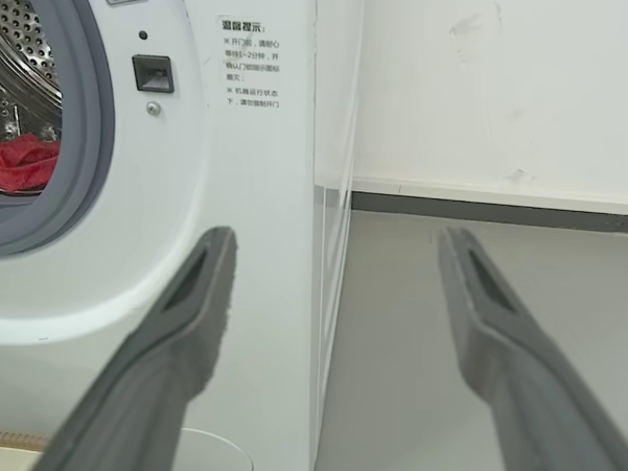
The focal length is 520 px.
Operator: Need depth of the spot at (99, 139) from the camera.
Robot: The spot at (99, 139) sits about 343 millimeters away.
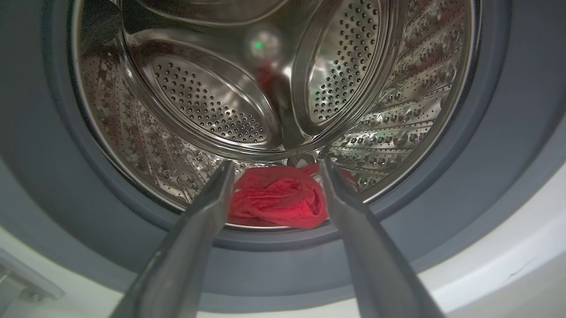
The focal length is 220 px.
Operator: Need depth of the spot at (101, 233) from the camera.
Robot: The spot at (101, 233) sits about 143 millimeters away.
